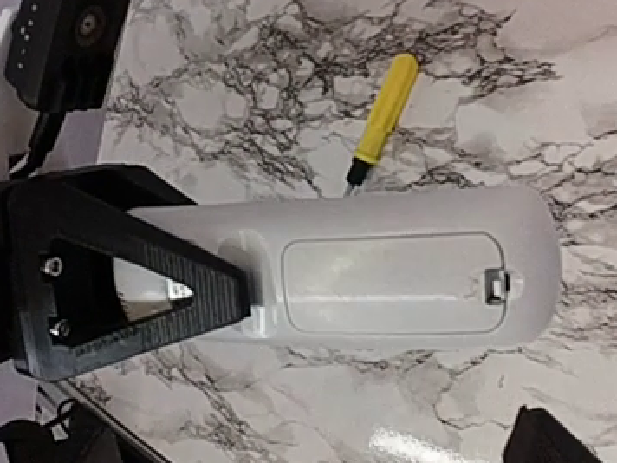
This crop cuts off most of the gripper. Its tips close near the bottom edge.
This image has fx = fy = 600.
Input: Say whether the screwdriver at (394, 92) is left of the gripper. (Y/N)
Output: N
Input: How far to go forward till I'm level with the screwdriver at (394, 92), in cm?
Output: Estimated 32.9 cm.
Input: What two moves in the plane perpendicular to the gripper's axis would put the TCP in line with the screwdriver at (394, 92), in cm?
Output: Move the gripper 6.3 cm to the right and 6.2 cm down.
